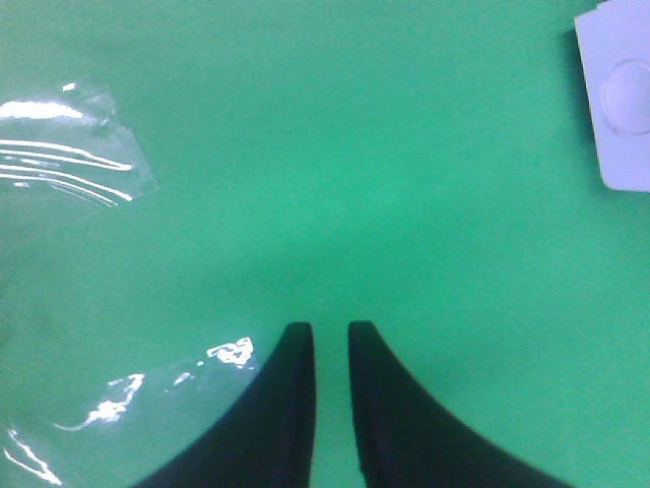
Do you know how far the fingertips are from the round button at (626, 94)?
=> 0.213 m
